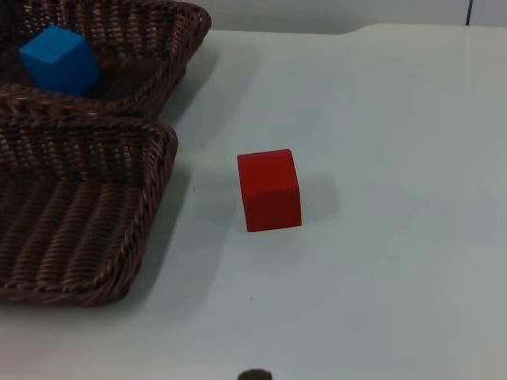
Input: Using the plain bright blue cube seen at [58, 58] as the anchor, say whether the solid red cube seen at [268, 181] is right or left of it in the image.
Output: right
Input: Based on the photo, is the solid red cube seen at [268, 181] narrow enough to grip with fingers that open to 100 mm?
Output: yes
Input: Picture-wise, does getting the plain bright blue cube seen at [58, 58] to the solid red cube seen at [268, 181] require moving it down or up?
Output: down
